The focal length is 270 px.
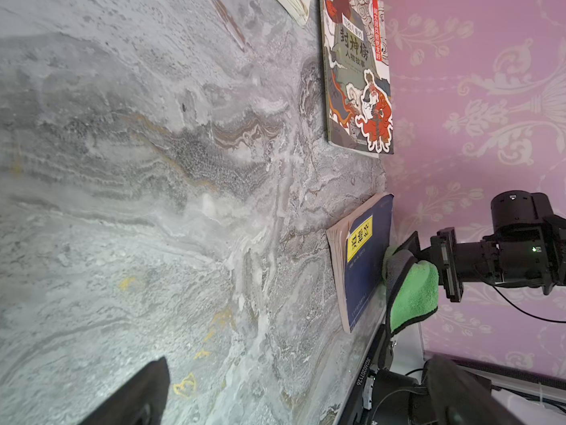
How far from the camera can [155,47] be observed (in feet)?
0.563

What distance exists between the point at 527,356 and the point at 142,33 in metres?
0.884

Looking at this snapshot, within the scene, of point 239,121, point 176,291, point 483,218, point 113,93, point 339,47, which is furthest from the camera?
point 483,218

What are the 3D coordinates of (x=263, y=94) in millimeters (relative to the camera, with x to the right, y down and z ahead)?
(-17, -100, 250)

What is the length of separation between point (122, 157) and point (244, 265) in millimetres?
112

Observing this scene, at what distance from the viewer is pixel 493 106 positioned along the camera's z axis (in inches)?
20.98

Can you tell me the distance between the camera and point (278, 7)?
10.66 inches

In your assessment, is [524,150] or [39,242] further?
[524,150]

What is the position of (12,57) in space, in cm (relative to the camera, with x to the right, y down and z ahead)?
(-11.4, -6.1, 12.2)

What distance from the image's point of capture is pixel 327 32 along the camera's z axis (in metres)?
0.336

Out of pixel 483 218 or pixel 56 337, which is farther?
pixel 483 218

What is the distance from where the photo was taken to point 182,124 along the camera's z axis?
0.185 meters

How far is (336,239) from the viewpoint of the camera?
348mm

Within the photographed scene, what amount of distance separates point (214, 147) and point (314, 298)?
0.190 meters

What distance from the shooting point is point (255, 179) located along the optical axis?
0.237 meters

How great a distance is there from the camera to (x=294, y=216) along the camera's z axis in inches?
11.03

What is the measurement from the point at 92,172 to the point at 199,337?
11.6 centimetres
